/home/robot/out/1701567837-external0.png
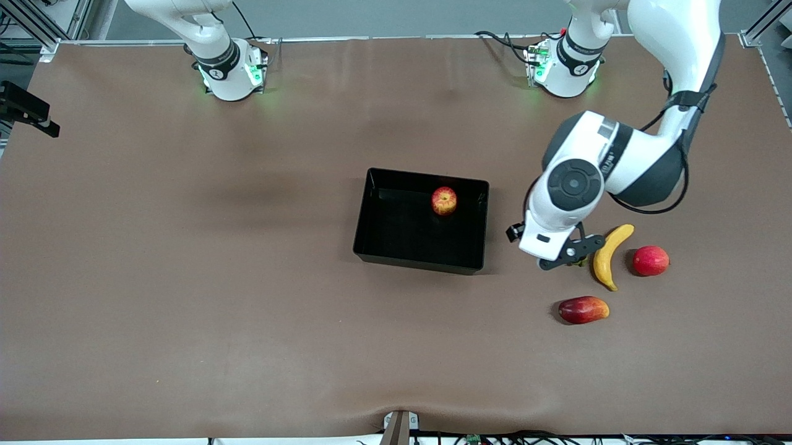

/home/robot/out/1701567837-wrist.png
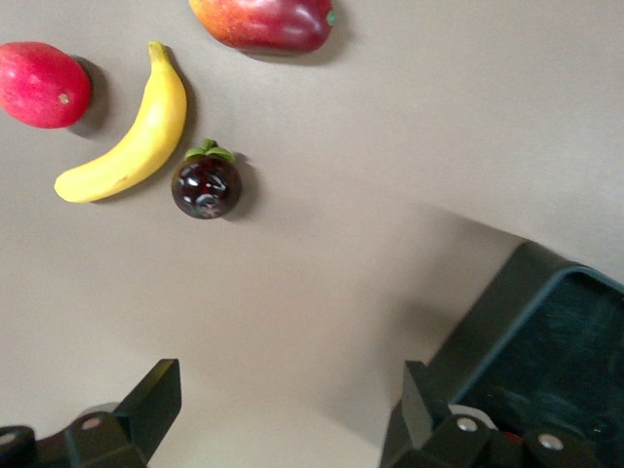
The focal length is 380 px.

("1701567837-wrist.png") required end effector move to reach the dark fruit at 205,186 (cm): 8.3 left, 9.2 up and 16.3 forward
